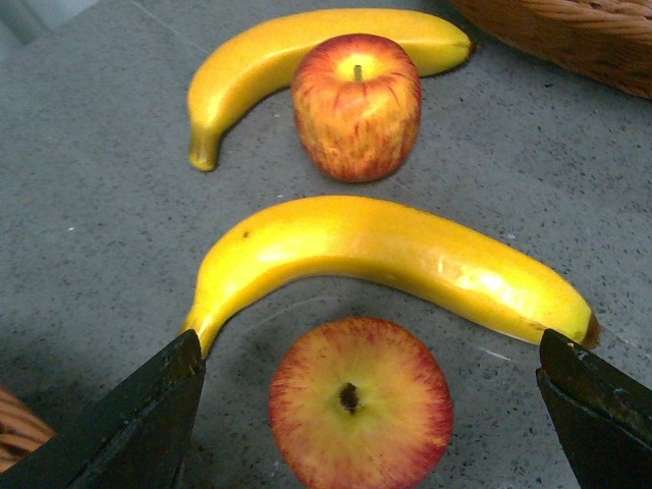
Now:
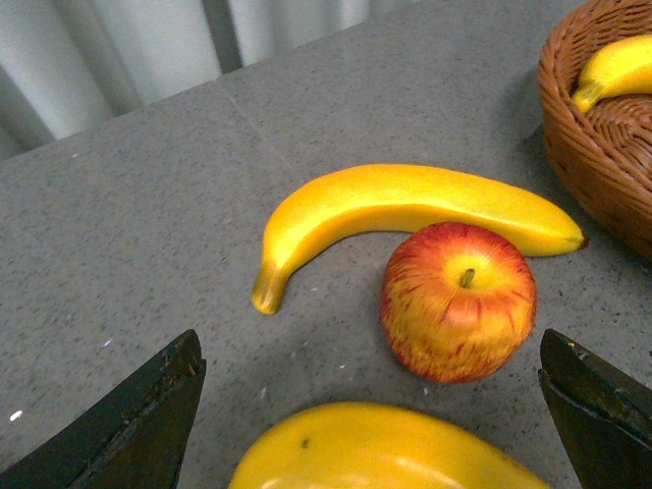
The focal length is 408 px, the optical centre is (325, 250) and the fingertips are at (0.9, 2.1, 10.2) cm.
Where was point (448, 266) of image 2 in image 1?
[338, 67]
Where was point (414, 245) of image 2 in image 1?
[306, 58]
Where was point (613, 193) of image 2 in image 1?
out of view
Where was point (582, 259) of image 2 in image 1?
[478, 68]
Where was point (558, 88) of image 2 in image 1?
out of view
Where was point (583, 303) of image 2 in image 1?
[481, 102]
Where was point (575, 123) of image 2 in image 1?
out of view
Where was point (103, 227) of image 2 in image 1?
[43, 140]
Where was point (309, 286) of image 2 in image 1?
[240, 143]
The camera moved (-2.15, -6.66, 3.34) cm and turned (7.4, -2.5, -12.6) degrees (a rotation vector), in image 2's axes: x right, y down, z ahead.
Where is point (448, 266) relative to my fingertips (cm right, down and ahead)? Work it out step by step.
Match in image 1: (338, 67)
Lens distortion: small
Without the rotation = (338, 67) rotated by (-7.4, 2.5, 12.6) degrees = (387, 135)
Parallax in y = 135 - 266 = -131 px
Pixels from centre = 135 - 250 = -115 px
Depth = (focal length * move down - pixels from centre * move ahead) / parallax = (408 * (-6.66) - (-115) * 3.34) / (-131) = (-2717.28 - (-384.1)) / (-131) = -2333.18 / (-131) = 17.8 cm
Right of the camera = (x - centre x) * depth / focal length = (448 - 325) * 17.8 / 408 = 5.4 cm
Down from the camera = (y - centre y) * depth / focal length = (266 - 250) * 17.8 / 408 = 0.7 cm
Offset = (right, down, depth) - fingertips = (5.4, 0.7, 17.8) - (0.9, 2.1, 10.2) = (4.5, -1.4, 7.6) cm
Would closing now pinch that exact spot? no
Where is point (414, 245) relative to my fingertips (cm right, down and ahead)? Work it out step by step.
Match in image 1: (306, 58)
Lens distortion: small
Without the rotation = (306, 58) rotated by (-7.4, 2.5, 12.6) degrees = (359, 121)
Parallax in y = 121 - 245 = -124 px
Pixels from centre = 121 - 250 = -129 px
Depth = (focal length * move down - pixels from centre * move ahead) / parallax = (408 * (-6.66) - (-129) * 3.34) / (-124) = (-2717.28 - (-430.86)) / (-124) = -2286.42 / (-124) = 18.4 cm
Right of the camera = (x - centre x) * depth / focal length = (414 - 325) * 18.4 / 408 = 4.0 cm
Down from the camera = (y - centre y) * depth / focal length = (245 - 250) * 18.4 / 408 = -0.2 cm
Offset = (right, down, depth) - fingertips = (4.0, -0.2, 18.4) - (0.9, 2.1, 10.2) = (3.1, -2.3, 8.2) cm
Would closing now pinch that exact spot? no
